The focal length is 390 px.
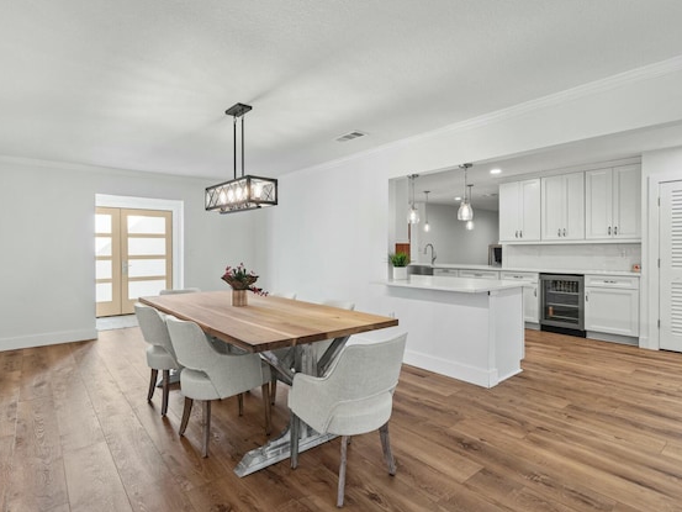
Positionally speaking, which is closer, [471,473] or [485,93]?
[471,473]

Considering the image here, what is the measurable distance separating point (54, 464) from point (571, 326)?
19.1ft

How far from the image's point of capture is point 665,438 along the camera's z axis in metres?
2.49

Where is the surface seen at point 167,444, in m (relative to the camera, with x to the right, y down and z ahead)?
(-1.10, 1.20, 2.51)

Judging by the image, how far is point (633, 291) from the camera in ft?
15.9

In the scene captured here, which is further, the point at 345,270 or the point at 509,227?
the point at 509,227

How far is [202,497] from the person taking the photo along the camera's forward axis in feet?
6.44

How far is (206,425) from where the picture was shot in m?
2.40

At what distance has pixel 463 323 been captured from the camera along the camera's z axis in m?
3.67

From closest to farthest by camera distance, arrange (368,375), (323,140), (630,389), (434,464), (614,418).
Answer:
(368,375)
(434,464)
(614,418)
(630,389)
(323,140)

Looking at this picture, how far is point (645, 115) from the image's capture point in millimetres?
2560

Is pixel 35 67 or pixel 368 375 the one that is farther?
pixel 35 67

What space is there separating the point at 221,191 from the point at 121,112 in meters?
1.05

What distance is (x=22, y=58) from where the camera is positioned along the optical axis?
2433mm

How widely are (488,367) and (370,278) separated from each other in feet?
5.77

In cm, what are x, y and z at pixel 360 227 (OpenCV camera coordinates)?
(25, -35, 487)

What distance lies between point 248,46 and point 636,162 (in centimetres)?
518

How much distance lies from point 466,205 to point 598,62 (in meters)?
2.32

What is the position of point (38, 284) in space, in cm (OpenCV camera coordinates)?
(-396, 37, 520)

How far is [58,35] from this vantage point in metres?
2.17

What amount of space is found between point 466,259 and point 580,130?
798 centimetres

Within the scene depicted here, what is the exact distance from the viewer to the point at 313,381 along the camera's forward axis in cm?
197

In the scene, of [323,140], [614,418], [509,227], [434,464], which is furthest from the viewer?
[509,227]
